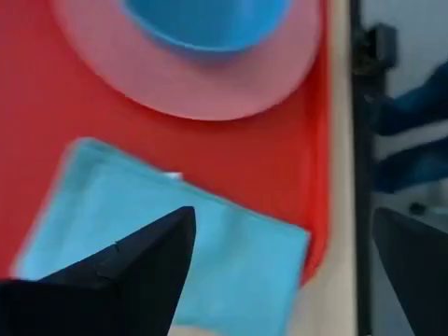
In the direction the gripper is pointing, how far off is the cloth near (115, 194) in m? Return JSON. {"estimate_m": 0.142}
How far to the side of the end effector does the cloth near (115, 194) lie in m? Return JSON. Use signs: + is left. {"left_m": 0.138}
